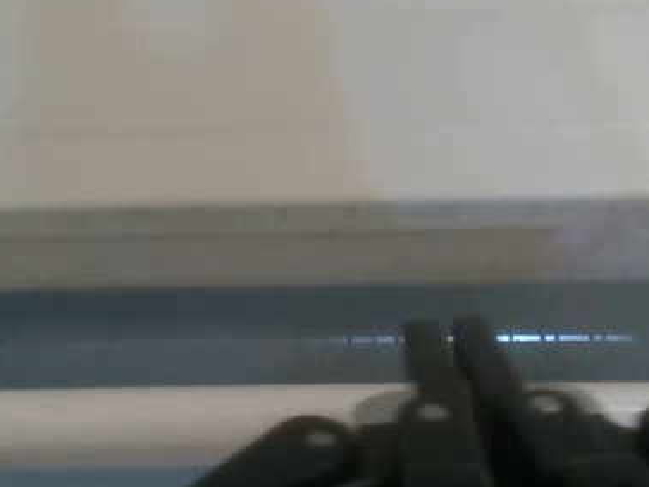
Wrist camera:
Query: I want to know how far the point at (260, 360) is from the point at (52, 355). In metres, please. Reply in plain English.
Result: The distance separating the point at (260, 360) and the point at (52, 355) is roughly 0.11 metres.
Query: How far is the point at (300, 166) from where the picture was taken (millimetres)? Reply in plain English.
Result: Relative to the camera, the point at (300, 166) sits at a depth of 250 millimetres.
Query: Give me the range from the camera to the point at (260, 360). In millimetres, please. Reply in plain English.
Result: The distance from the camera to the point at (260, 360) is 540 millimetres.
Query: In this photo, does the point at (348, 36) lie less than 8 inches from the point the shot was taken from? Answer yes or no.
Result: No.
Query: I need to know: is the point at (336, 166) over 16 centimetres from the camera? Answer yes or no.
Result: Yes.
